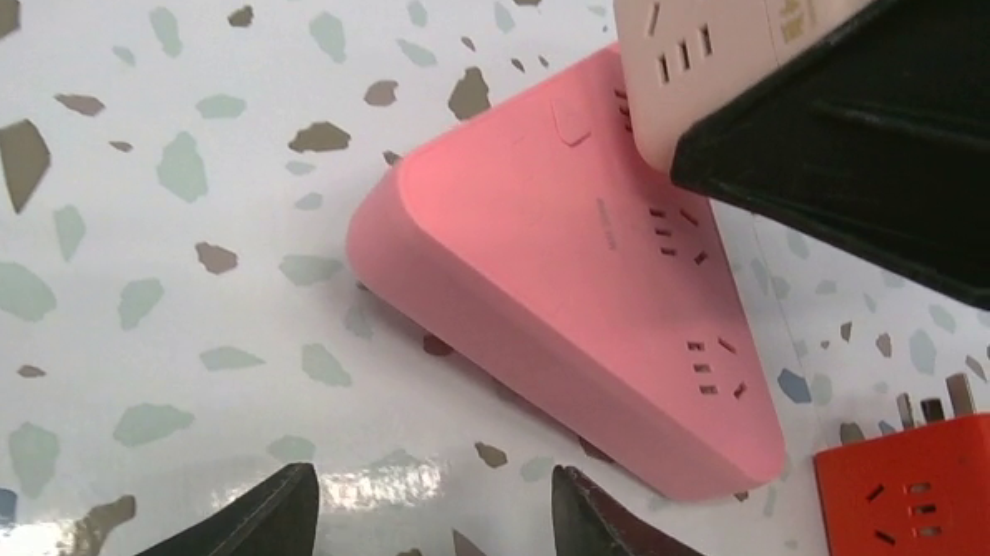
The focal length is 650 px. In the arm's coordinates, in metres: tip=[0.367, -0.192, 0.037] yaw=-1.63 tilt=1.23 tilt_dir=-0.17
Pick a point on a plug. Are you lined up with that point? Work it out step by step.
Plug: at (902, 495)
Spot straight below the gripper: (404, 498)
Offset right in the image ≈ 0.144 m
Offset up in the image ≈ 0.004 m
Image right, in the arm's axes = (cos(yaw), sin(yaw)) = (cos(-1.63), sin(-1.63)) = (-0.059, -0.998)
Image up, in the arm's axes = (-sin(yaw), cos(yaw)) = (0.998, -0.059)
Move = offset right · image right + offset up · image up = 0.144 · (-0.059, -0.998) + 0.004 · (0.998, -0.059) = (-0.005, -0.144) m
Goal = tip + move = (0.367, -0.192) + (-0.005, -0.144) = (0.362, -0.336) m
Length of the move = √((-0.005)² + (-0.144)²) = 0.144 m
Lined up (within 0.02 m)? 0.144 ≥ 0.02, so no
